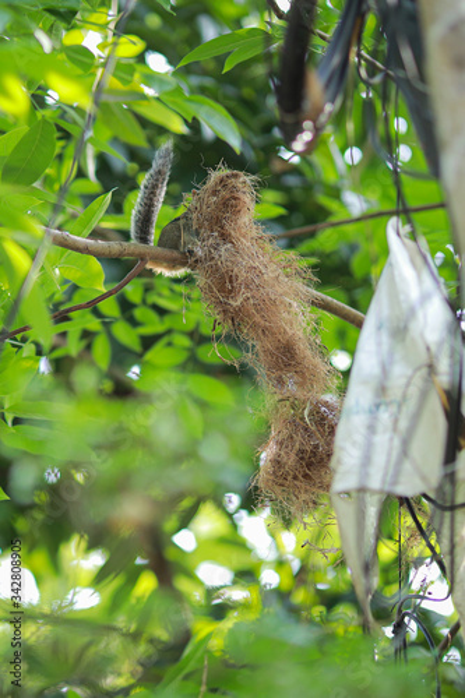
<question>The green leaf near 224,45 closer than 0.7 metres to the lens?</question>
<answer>no</answer>
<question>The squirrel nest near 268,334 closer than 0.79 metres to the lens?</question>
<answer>no</answer>
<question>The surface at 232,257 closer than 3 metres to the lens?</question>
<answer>yes</answer>
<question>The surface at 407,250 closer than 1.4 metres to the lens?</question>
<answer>yes</answer>
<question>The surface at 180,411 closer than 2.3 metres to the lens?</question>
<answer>yes</answer>
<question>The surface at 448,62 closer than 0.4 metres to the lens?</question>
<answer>no</answer>
